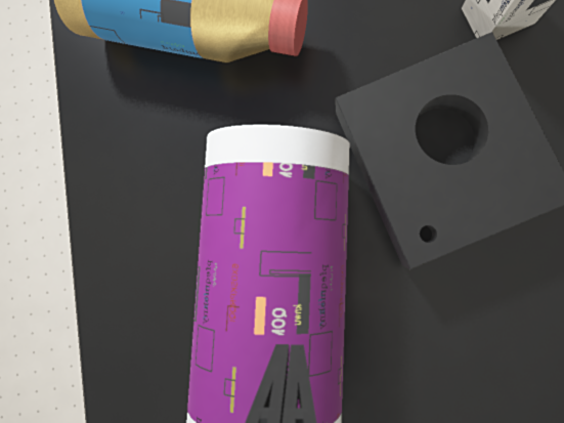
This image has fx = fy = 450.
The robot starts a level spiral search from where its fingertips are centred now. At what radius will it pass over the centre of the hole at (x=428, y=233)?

0.069 meters.

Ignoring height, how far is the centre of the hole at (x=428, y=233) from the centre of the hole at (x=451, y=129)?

0.051 meters.

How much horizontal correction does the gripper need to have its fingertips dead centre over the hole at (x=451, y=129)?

0.113 meters.

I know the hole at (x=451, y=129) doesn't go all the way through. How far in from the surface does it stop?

0.023 meters.

